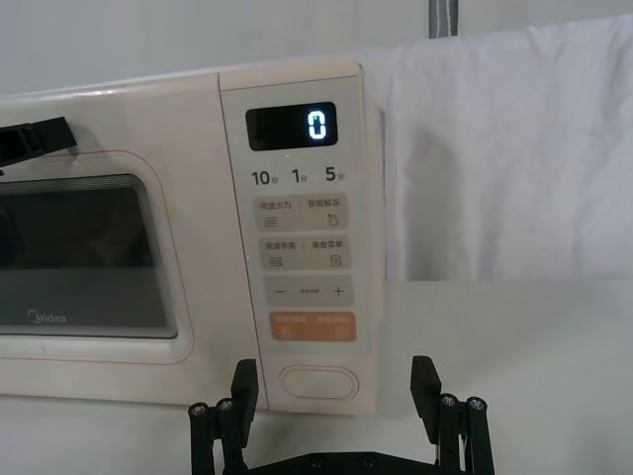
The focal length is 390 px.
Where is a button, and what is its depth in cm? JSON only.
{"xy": [318, 382], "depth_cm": 27.6}
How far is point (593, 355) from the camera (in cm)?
34.4
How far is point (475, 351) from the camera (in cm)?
36.3
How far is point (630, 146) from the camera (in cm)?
48.6
